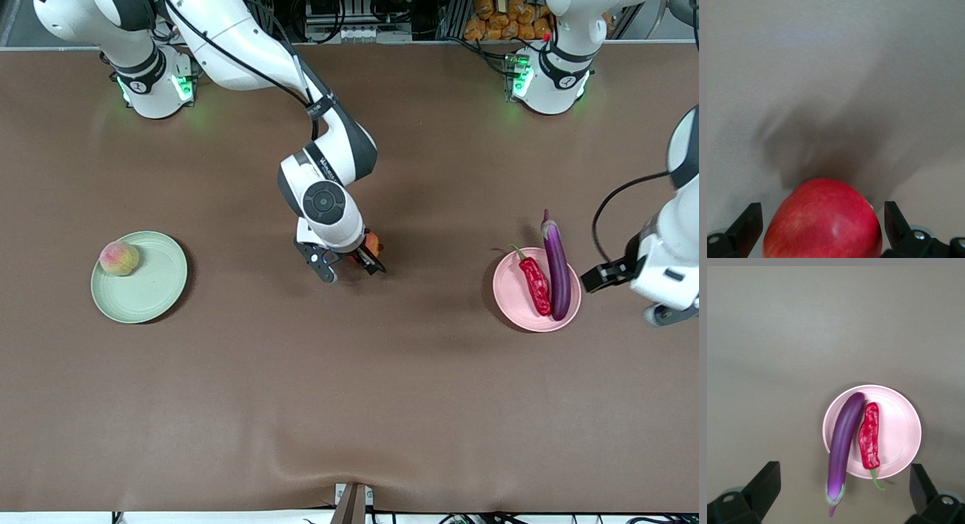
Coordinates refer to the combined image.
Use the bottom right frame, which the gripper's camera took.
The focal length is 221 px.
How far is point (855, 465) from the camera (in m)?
0.474
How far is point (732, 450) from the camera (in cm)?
52.1
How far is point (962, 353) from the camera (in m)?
0.425
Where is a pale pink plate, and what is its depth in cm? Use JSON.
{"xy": [901, 425], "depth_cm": 45.6}
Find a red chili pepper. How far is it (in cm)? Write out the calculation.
Position in the image: (869, 441)
Edges: (867, 405), (873, 480)
Size in pixels = √((873 - 867)² + (480 - 405)²) = 75 px
True size ≈ 15.5 cm
Depth = focal length × true size / size in pixels = 221 × 15.5 / 75 = 45.7 cm
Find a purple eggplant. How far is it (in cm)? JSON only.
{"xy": [842, 441], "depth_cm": 41.7}
